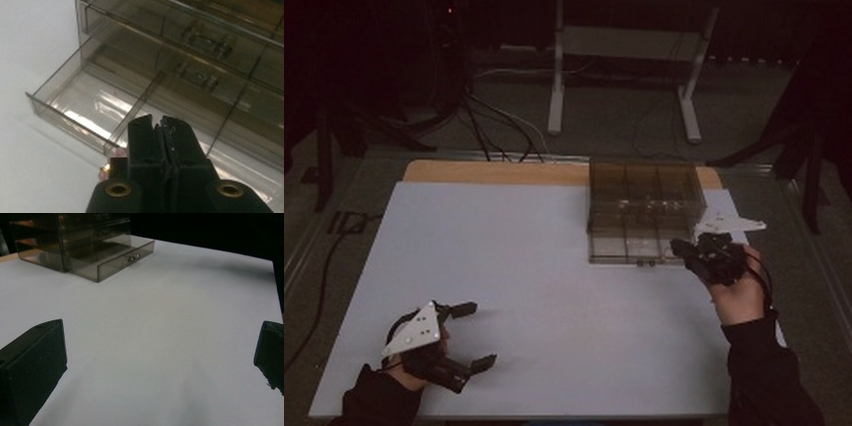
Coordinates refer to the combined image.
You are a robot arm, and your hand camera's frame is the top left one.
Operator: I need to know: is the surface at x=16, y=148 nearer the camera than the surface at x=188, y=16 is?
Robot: Nope.
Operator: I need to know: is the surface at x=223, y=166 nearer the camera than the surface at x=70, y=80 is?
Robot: Yep.
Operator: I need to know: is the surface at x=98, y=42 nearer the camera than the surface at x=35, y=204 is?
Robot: Nope.
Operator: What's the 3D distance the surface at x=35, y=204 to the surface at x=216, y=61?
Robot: Approx. 17.0 centimeters.
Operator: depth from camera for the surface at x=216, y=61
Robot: Approx. 22.1 centimeters.
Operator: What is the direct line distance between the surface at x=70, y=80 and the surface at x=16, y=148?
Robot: Approx. 8.3 centimeters.
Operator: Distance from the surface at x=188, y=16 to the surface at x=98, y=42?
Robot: Approx. 10.9 centimeters.
